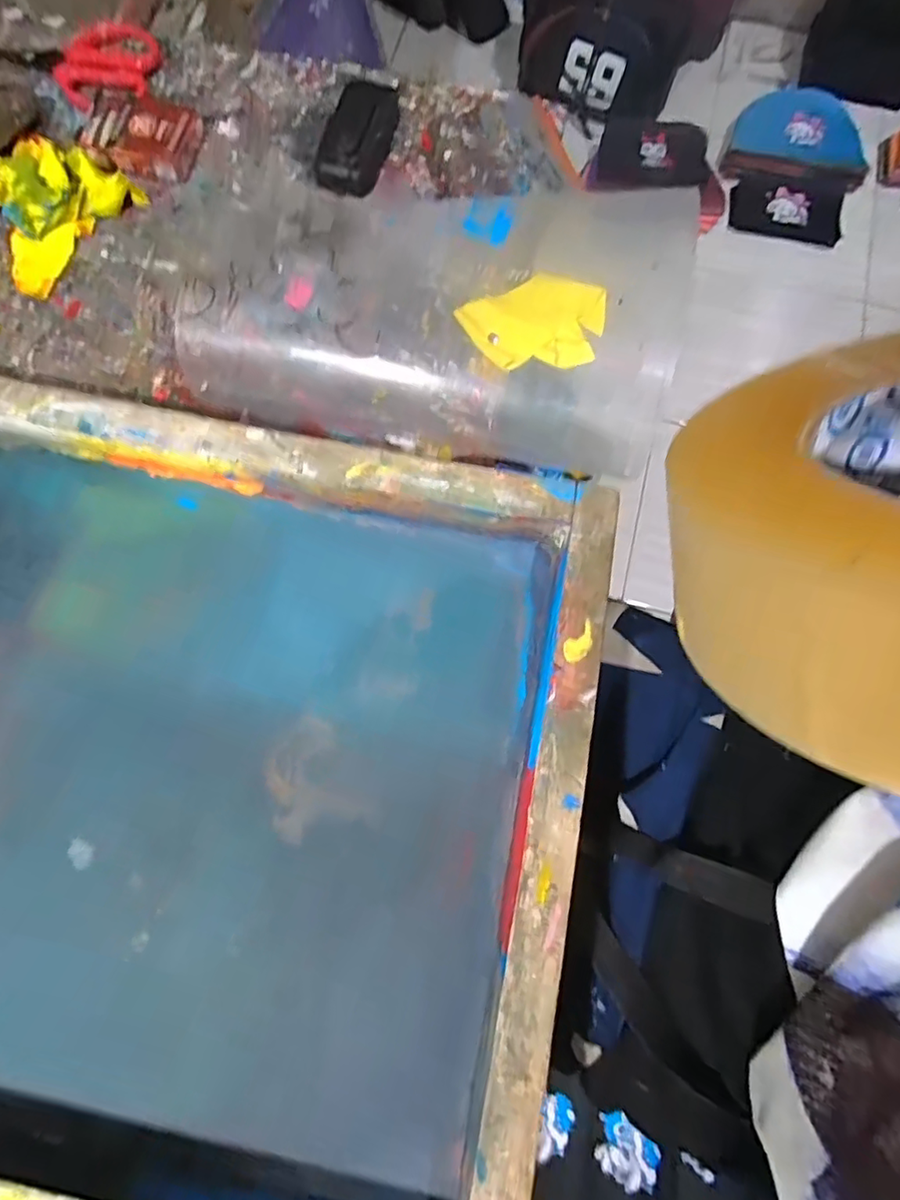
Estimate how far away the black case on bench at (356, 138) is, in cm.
48.4
